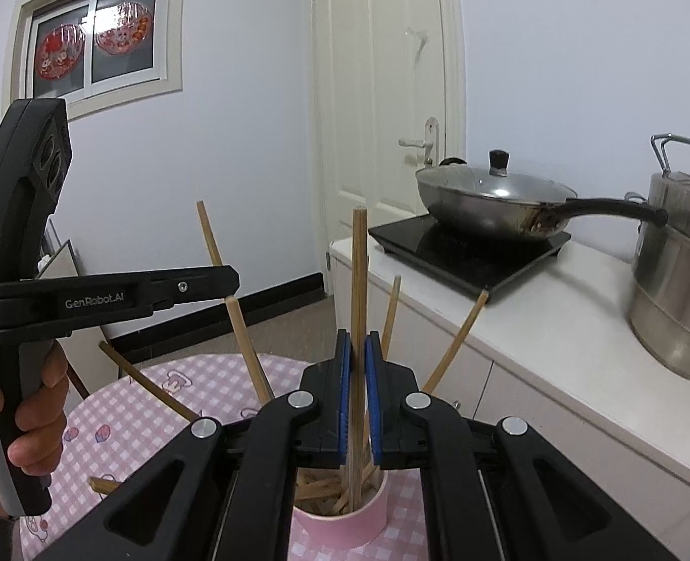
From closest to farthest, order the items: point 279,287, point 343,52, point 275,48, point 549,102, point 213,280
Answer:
point 213,280 < point 549,102 < point 343,52 < point 275,48 < point 279,287

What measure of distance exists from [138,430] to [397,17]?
1.312 meters

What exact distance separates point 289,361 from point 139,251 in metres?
1.338

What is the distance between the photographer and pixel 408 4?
73.8 centimetres

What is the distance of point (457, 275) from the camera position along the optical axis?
431 mm

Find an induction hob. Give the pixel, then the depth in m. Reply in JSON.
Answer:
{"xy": [467, 256], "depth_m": 0.477}

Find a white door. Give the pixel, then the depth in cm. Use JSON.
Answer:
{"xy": [382, 85], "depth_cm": 100.9}

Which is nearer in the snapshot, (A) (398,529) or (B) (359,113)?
(A) (398,529)

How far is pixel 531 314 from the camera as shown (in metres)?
0.390

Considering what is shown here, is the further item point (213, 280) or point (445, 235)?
point (445, 235)

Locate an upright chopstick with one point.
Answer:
(359, 277)

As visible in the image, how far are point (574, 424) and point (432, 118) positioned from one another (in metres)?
0.920

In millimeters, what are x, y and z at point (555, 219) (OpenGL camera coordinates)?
(325, 90, -395)

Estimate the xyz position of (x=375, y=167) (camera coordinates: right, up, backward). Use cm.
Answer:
(12.1, 45.9, -121.3)

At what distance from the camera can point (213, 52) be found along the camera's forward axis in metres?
1.120

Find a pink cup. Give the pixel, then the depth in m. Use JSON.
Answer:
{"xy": [356, 522], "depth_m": 0.165}

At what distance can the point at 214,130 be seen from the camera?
4.290 ft

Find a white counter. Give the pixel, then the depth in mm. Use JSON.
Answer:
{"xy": [558, 337], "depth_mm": 339}

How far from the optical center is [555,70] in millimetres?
484

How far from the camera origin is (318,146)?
1.547 meters

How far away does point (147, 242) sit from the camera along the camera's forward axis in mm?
1345

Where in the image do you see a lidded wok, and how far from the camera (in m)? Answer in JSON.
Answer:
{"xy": [488, 196], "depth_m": 0.412}

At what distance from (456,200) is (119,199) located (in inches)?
58.57
